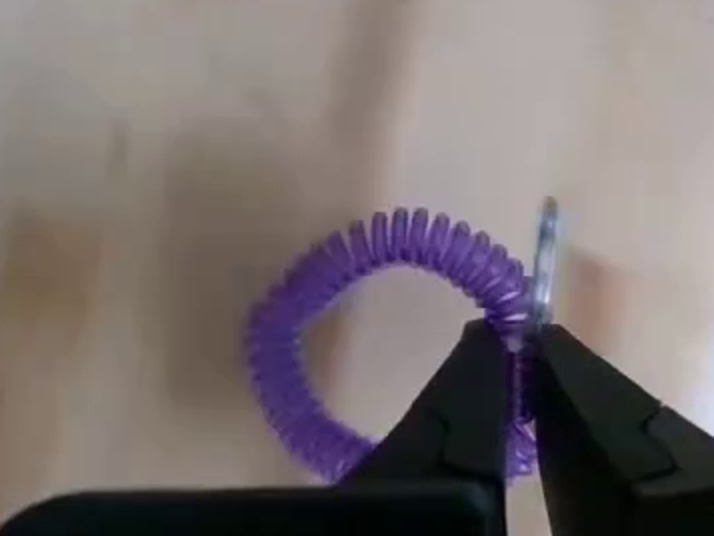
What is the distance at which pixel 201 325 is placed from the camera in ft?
0.380

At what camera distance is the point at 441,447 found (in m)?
0.065

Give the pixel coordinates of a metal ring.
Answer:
(551, 245)

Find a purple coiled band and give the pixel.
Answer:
[337,327]

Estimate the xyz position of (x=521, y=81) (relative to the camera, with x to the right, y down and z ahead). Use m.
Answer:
(0.032, -0.037, 0.123)

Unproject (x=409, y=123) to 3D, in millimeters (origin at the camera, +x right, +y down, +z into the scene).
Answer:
(10, -27, 119)

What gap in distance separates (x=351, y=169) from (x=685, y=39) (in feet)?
0.263

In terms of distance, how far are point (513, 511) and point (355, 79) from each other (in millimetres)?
93

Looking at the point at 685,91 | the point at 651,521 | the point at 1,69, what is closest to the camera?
the point at 651,521

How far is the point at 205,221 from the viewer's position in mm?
114

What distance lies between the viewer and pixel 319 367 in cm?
12.1

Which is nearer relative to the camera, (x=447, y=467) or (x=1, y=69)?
(x=447, y=467)

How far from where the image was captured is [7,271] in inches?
4.26

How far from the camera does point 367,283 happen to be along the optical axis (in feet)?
0.397

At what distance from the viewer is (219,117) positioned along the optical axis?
0.112m

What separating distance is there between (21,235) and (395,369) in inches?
2.57

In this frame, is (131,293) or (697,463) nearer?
(697,463)

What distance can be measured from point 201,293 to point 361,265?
0.089 feet

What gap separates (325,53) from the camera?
114 millimetres
